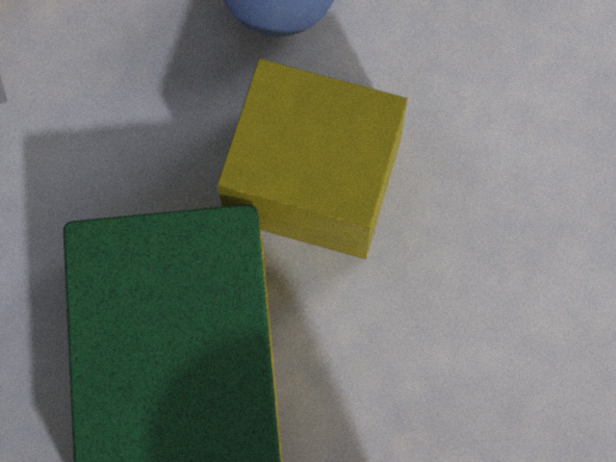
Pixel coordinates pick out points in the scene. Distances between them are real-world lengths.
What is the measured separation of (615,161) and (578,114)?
0.070ft

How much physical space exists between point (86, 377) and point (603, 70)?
214mm

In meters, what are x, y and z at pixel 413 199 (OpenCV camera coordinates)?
(0.037, -0.011, 0.458)

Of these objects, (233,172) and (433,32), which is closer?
(233,172)

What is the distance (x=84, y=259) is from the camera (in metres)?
0.415

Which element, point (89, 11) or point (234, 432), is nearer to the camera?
point (234, 432)

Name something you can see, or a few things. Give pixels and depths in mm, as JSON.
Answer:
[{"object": "block", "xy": [313, 156], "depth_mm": 420}]

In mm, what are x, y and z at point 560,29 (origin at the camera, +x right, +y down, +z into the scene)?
(92, -73, 475)

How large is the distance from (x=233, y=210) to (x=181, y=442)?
75 mm

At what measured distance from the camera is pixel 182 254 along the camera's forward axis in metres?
0.416

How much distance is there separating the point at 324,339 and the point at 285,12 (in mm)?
112

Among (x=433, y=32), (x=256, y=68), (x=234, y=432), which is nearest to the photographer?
(x=234, y=432)

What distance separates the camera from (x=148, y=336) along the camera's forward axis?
1.340ft

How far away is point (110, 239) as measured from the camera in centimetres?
41.7

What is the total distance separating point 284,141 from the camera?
0.422 m

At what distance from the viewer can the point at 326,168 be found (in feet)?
1.375

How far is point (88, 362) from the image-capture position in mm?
406

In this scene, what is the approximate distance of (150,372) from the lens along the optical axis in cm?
40.5
